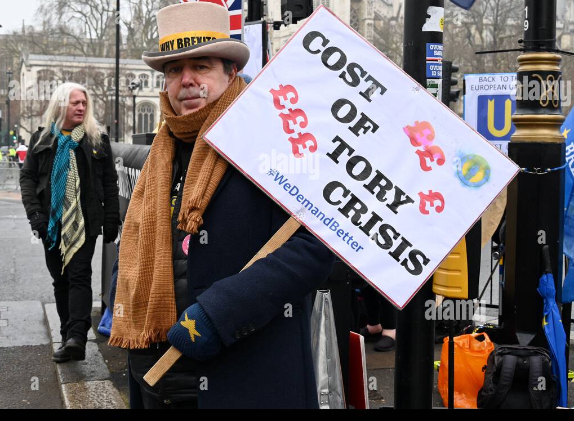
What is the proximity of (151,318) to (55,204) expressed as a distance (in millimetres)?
3287

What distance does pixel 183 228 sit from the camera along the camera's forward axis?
2.37 metres

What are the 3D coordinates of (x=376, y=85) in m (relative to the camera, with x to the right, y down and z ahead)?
(0.29, -0.41, 2.58)

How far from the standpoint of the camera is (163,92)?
2.80 m

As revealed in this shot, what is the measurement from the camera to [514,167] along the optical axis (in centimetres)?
256

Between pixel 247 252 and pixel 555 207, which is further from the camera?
pixel 555 207

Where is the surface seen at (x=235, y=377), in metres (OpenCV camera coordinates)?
(-0.16, 0.50, 2.38)

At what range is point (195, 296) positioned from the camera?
7.93 ft

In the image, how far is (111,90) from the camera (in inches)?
2549

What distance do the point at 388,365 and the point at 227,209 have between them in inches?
130

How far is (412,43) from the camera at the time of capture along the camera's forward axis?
3.12m

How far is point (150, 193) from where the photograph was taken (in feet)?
8.52

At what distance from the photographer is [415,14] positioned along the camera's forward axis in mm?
3064

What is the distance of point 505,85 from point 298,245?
914cm

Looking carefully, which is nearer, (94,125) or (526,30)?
(526,30)

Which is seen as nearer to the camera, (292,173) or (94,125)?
(292,173)

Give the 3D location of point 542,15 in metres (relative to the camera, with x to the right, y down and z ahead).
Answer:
(1.41, -1.08, 4.31)

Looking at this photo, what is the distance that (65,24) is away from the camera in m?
68.4

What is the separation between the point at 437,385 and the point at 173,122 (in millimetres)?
3012

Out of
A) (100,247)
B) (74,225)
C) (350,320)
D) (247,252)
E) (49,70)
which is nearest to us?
(247,252)

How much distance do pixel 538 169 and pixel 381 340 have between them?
2.00 meters

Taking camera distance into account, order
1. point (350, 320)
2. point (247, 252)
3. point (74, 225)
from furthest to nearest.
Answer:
point (74, 225), point (350, 320), point (247, 252)
